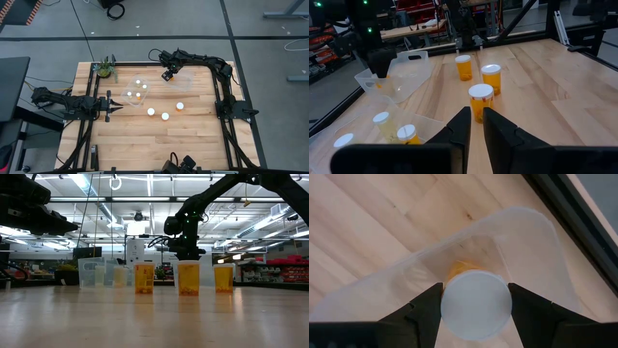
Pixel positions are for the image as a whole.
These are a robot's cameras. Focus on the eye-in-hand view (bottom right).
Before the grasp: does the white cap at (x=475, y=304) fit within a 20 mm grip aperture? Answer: no
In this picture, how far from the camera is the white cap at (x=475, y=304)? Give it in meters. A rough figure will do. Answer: 0.09
